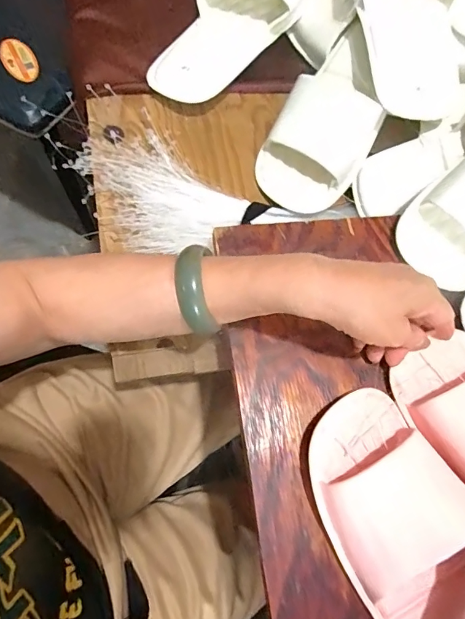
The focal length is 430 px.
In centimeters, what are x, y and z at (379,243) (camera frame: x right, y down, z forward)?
(13.7, -6.2, 39.8)

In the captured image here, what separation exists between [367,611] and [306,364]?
0.585 feet

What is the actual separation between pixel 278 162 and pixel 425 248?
175 millimetres

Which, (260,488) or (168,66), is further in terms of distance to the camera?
(168,66)

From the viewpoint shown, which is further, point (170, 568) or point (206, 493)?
point (206, 493)

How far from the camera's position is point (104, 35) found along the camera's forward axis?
0.47m

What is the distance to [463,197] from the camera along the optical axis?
364 mm

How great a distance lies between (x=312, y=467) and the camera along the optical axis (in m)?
0.32

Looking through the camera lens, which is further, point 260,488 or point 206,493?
point 206,493

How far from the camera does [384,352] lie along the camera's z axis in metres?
0.35

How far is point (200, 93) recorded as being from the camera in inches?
17.86

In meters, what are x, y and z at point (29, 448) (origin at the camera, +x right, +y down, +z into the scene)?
(-0.185, 0.127, 0.408)

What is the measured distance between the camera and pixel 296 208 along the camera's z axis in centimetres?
43.9

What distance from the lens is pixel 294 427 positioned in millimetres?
342

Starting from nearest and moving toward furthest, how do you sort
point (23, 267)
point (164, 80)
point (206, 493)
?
point (23, 267), point (164, 80), point (206, 493)

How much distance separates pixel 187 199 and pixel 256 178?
0.08 metres

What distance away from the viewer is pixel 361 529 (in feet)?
0.97

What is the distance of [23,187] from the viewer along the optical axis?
1.05 metres

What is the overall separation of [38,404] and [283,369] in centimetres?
27.4

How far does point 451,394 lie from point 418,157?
0.25m

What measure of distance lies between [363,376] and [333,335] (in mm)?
42

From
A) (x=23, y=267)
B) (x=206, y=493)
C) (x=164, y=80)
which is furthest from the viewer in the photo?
(x=206, y=493)

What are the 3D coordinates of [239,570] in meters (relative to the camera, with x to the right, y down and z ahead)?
(0.009, 0.281, 0.473)
